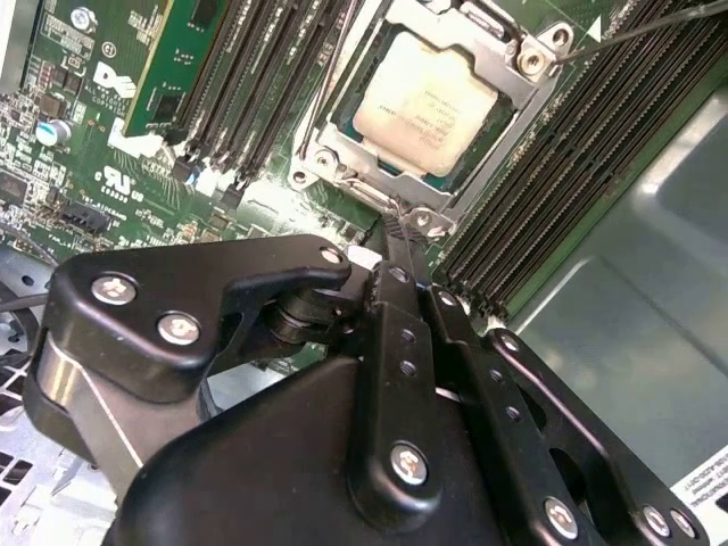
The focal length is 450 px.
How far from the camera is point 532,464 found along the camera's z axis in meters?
0.074

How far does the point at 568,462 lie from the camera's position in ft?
0.322

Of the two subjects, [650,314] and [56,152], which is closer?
[650,314]

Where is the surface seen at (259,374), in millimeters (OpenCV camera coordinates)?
(-56, 57, 249)

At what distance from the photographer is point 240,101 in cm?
16.9

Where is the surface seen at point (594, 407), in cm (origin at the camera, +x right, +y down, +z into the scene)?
(8.0, 4.7, 15.3)

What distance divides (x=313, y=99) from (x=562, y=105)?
95 mm

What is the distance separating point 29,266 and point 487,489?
23.5cm

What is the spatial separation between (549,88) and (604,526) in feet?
0.478

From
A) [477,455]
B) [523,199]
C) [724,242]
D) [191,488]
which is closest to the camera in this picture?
[191,488]

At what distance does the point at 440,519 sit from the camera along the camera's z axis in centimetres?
6.4

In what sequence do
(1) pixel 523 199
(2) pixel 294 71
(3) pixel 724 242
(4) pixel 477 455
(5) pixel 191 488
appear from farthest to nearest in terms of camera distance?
(1) pixel 523 199, (2) pixel 294 71, (3) pixel 724 242, (4) pixel 477 455, (5) pixel 191 488

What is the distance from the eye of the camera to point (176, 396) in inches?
2.66

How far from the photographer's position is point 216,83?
16.5cm

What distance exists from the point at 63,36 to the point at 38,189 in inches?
2.50

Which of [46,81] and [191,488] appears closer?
[191,488]

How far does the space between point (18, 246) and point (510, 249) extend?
0.218 metres

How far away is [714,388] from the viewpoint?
12.2cm

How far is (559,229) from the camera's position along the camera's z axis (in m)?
0.193

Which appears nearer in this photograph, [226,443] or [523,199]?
[226,443]

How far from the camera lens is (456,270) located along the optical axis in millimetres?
201

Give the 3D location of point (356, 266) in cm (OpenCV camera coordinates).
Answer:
(-0.1, -0.1, 12.7)

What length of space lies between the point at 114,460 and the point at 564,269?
187 mm
